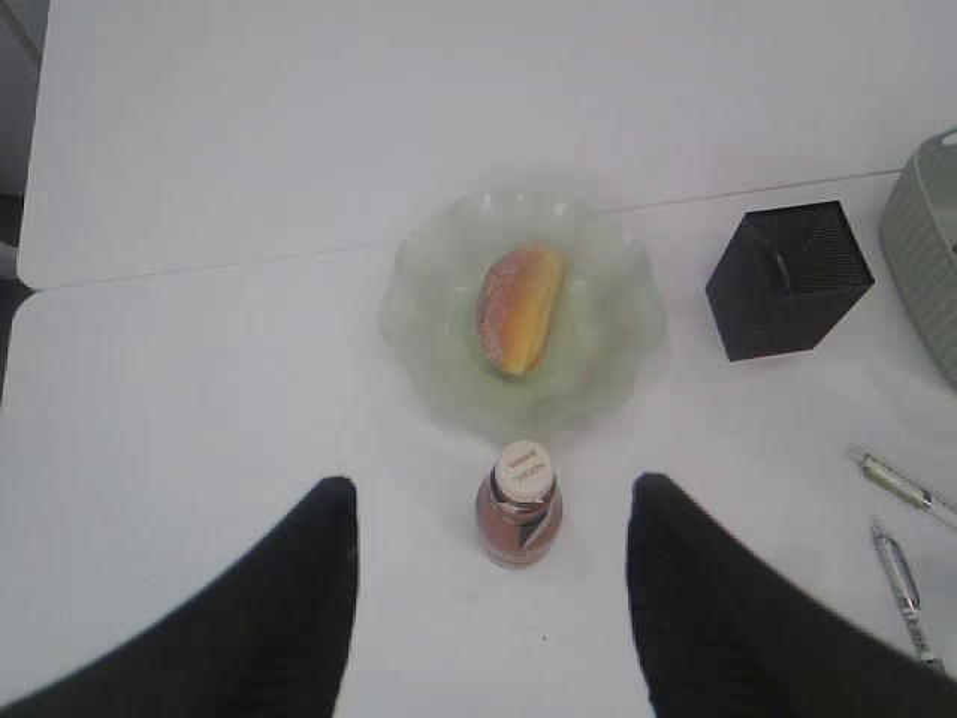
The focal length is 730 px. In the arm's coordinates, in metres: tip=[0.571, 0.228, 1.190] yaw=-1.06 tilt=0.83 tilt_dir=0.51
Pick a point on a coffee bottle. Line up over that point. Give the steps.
Coffee bottle: at (521, 504)
Spot straight below the gripper: (481, 664)
Offset right in the picture ≈ 0.021 m
Offset up in the picture ≈ 0.073 m
Picture right, in the arm's axes = (cos(yaw), sin(yaw)) = (cos(-1.06), sin(-1.06)) = (0.489, -0.872)
Picture up, in the arm's axes = (-sin(yaw), cos(yaw)) = (0.872, 0.489)
Move = offset right · picture right + offset up · picture up = 0.021 · (0.489, -0.872) + 0.073 · (0.872, 0.489) = (0.074, 0.017) m
New position = tip + move = (0.571, 0.228) + (0.074, 0.017) = (0.645, 0.245) m
Length of the move = √(0.074² + 0.017²) = 0.076 m
Lined up already (within 0.02 m)? 0.076 ≥ 0.02, so no
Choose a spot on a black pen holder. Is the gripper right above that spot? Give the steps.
Black pen holder: at (788, 281)
Spot straight below the gripper: (481, 664)
Offset right in the picture ≈ 0.210 m
Offset up in the picture ≈ 0.238 m
Picture right, in the arm's axes = (cos(yaw), sin(yaw)) = (cos(-1.06), sin(-1.06)) = (0.489, -0.872)
Picture up, in the arm's axes = (-sin(yaw), cos(yaw)) = (0.872, 0.489)
Move = offset right · picture right + offset up · picture up = 0.210 · (0.489, -0.872) + 0.238 · (0.872, 0.489) = (0.310, -0.067) m
New position = tip + move = (0.571, 0.228) + (0.310, -0.067) = (0.881, 0.161) m
Length of the move = √(0.310² + (-0.067)²) = 0.317 m
Lined up (within 0.02 m)? 0.317 ≥ 0.02, so no
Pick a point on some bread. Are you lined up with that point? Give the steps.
Bread: at (521, 307)
Spot straight below the gripper: (481, 664)
Offset right in the picture ≈ 0.029 m
Offset up in the picture ≈ 0.244 m
Picture right, in the arm's axes = (cos(yaw), sin(yaw)) = (cos(-1.06), sin(-1.06)) = (0.489, -0.872)
Picture up, in the arm's axes = (-sin(yaw), cos(yaw)) = (0.872, 0.489)
Move = offset right · picture right + offset up · picture up = 0.029 · (0.489, -0.872) + 0.244 · (0.872, 0.489) = (0.227, 0.094) m
New position = tip + move = (0.571, 0.228) + (0.227, 0.094) = (0.798, 0.322) m
Length of the move = √(0.227² + 0.094²) = 0.246 m
Lined up (within 0.02 m)? 0.246 ≥ 0.02, so no
